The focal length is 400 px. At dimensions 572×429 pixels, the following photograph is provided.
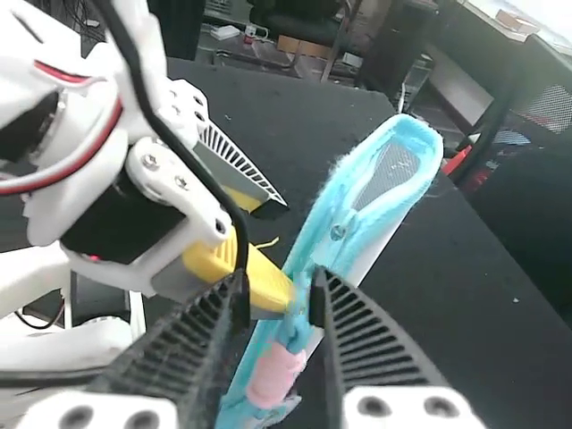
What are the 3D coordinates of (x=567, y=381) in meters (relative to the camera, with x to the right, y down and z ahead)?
(0.279, 0.165, 0.390)

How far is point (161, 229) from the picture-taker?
12.3cm

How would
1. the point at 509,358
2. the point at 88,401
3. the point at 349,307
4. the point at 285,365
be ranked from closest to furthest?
the point at 88,401
the point at 349,307
the point at 285,365
the point at 509,358

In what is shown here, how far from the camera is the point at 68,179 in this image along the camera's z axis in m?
0.109

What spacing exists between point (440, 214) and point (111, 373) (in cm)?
48.6

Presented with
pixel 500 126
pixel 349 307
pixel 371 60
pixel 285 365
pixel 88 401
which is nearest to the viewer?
pixel 88 401

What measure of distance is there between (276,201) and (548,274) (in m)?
0.668

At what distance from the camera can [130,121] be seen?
111 millimetres

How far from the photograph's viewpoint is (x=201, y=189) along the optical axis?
125 millimetres

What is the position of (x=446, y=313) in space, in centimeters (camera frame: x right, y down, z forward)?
(16.5, 10.1, 40.4)

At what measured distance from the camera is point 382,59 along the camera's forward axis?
1826 millimetres

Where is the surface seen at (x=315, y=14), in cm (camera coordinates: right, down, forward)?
(14.8, -83.6, 172.7)

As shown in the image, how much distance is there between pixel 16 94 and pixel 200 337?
0.079 meters

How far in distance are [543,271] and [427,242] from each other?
0.376m

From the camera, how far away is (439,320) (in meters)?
0.395

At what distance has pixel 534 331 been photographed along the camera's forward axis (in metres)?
0.422

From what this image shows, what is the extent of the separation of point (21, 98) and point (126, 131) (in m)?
0.027

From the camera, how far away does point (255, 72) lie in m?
0.608

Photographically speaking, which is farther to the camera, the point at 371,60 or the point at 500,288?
the point at 371,60

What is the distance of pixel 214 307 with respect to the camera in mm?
112

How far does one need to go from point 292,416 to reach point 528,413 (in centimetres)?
21.9

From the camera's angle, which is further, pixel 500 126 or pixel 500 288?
pixel 500 126

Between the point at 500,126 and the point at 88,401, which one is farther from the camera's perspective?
the point at 500,126
